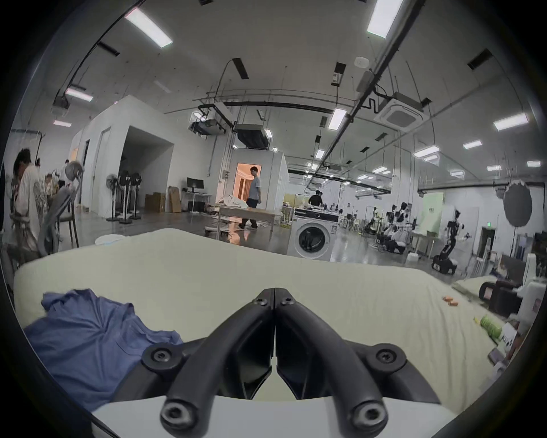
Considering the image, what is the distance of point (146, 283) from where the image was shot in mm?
394

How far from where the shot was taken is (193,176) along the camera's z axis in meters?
5.851

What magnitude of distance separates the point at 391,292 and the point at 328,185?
307.85 inches

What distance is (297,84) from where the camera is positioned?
4.483 meters

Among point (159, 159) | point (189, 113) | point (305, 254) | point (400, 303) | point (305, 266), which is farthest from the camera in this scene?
point (189, 113)

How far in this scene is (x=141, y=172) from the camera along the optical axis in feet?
15.329

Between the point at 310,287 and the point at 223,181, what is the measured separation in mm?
6987

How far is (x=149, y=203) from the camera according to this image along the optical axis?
4.466 m

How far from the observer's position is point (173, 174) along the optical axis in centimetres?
479.9

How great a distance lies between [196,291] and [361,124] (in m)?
8.482

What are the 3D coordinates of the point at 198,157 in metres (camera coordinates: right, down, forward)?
(-3.116, -2.549, 5.924)

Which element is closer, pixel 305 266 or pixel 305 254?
pixel 305 266

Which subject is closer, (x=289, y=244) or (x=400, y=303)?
(x=400, y=303)

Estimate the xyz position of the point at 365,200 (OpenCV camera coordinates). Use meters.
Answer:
(4.700, -0.989, 7.377)

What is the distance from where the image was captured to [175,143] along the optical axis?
4.485m

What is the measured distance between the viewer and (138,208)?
14.680 feet

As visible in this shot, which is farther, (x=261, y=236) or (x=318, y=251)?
(x=261, y=236)

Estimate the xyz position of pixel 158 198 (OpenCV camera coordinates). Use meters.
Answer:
(-3.768, -0.680, 4.400)

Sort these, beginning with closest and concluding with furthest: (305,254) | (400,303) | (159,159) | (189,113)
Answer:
1. (400,303)
2. (305,254)
3. (159,159)
4. (189,113)

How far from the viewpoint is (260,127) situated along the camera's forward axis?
5.278 meters

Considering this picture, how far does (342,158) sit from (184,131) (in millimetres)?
7954

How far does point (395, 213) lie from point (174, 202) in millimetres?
7384

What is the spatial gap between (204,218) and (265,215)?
150.50 inches
